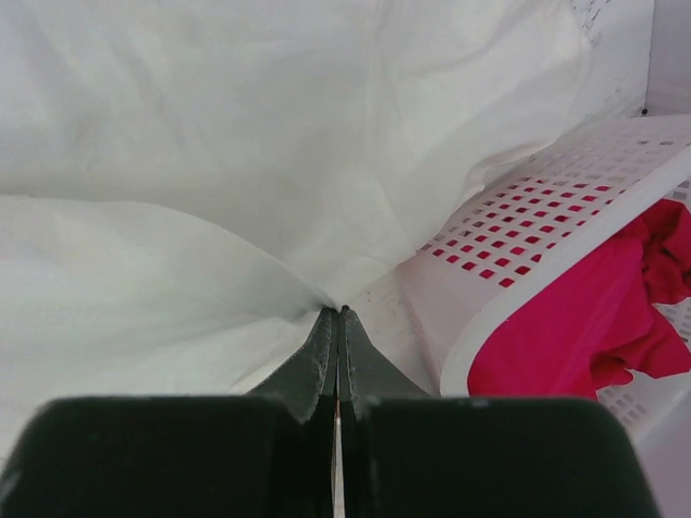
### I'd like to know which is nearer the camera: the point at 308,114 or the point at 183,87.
the point at 183,87

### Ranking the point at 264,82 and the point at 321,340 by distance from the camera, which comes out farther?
the point at 264,82

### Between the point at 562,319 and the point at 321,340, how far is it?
28.9 centimeters

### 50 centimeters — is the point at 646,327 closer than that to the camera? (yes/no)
yes

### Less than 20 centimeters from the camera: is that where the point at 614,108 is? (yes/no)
no

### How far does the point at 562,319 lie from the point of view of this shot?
33.7 centimeters

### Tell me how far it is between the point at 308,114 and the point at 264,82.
2.6 centimeters

